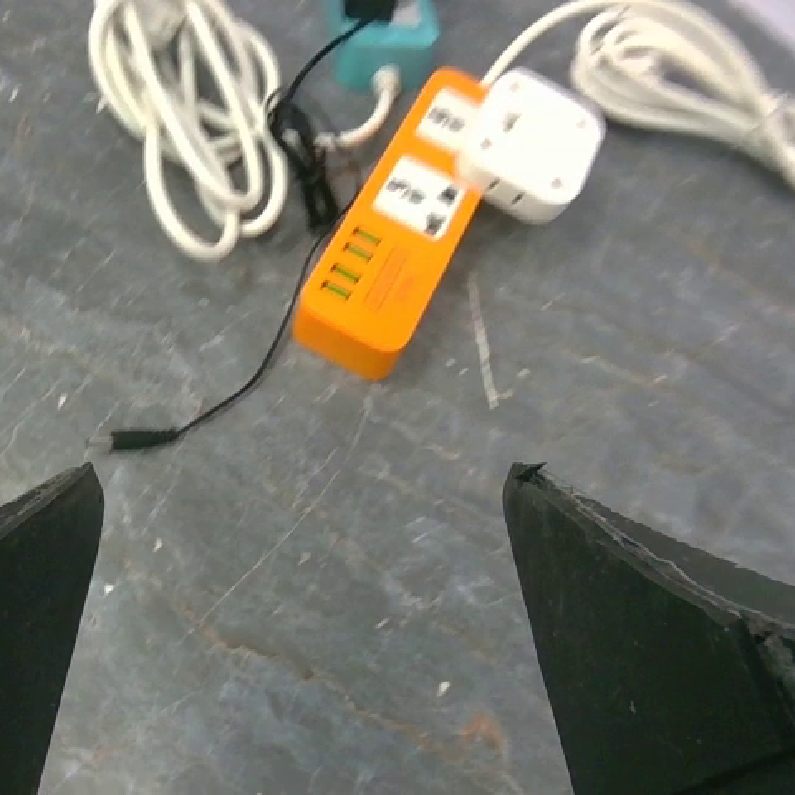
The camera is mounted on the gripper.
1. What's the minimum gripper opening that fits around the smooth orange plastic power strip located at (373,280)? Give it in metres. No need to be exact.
That'd be about 0.05 metres.
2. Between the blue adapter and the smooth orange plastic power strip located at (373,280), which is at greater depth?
The blue adapter, I'd say.
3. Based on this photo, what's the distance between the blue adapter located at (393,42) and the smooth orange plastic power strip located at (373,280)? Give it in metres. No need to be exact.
The distance is about 0.14 metres.
